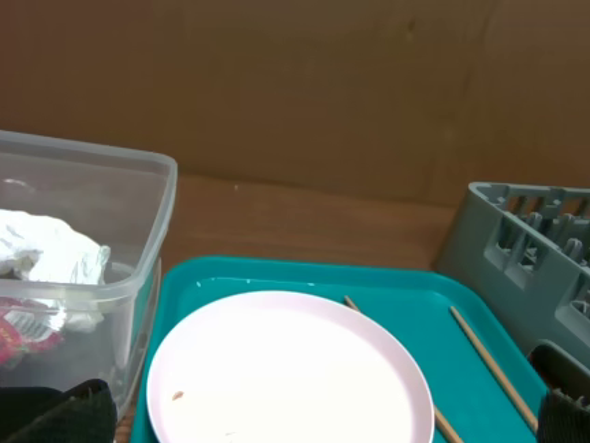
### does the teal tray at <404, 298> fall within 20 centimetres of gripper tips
No

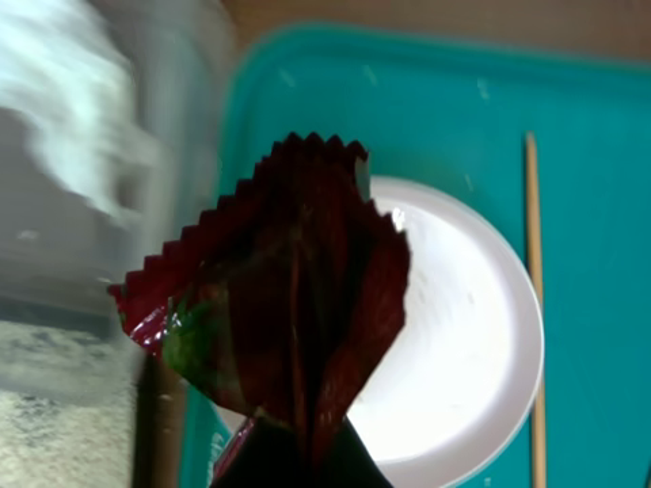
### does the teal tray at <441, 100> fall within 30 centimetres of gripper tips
Yes

